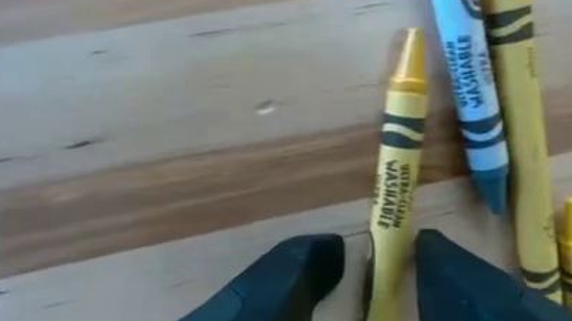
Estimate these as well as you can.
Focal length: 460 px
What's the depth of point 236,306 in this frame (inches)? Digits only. 2.7
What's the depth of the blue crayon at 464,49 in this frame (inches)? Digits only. 3.3
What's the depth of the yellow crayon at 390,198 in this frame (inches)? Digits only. 3.7
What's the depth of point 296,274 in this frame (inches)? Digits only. 3.1
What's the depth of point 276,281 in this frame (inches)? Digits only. 3.0
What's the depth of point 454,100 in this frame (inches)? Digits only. 3.6
